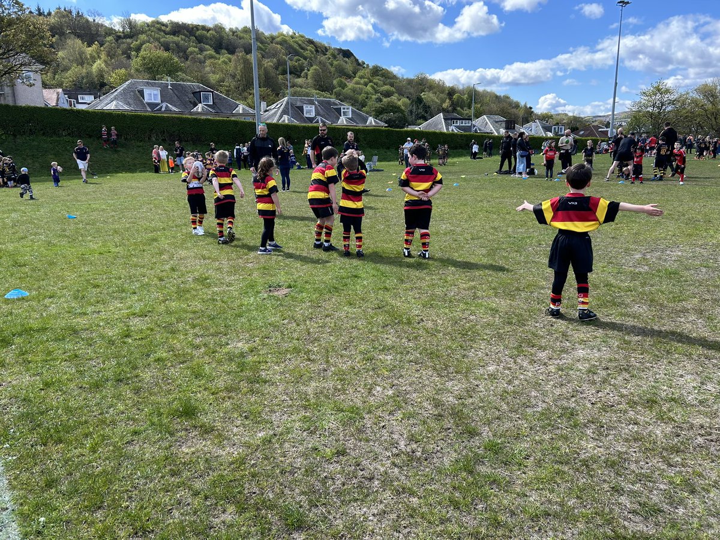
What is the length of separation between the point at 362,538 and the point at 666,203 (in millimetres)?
14817

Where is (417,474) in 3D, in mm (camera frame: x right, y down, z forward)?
(386, 1379, 2998)

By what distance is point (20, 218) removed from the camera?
12633 mm

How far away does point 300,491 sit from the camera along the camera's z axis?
2871mm

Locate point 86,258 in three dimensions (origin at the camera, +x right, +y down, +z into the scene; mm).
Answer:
(-5137, -208, 8352)

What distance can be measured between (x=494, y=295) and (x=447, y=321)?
1.22 metres

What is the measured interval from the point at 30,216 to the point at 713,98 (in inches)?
3280

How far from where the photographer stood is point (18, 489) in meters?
2.85

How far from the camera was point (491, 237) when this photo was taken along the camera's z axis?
9.87 meters

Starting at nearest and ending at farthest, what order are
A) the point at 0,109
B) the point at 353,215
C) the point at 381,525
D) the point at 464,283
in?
the point at 381,525 → the point at 464,283 → the point at 353,215 → the point at 0,109

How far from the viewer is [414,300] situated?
6.21 meters

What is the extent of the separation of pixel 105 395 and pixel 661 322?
237 inches

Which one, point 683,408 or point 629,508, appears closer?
point 629,508

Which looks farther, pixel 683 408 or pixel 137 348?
pixel 137 348

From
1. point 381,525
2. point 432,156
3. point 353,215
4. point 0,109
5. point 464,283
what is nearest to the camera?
point 381,525

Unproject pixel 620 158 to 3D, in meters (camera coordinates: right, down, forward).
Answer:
(10.86, -4.66, 18.55)

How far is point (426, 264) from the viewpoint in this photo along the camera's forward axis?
311 inches

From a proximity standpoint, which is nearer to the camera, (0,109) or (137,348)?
(137,348)

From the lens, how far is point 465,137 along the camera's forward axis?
50781mm

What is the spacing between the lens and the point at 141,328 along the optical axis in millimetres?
5316

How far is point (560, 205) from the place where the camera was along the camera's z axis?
5.40 m

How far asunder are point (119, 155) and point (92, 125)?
11.2ft

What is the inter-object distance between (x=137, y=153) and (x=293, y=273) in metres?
32.3
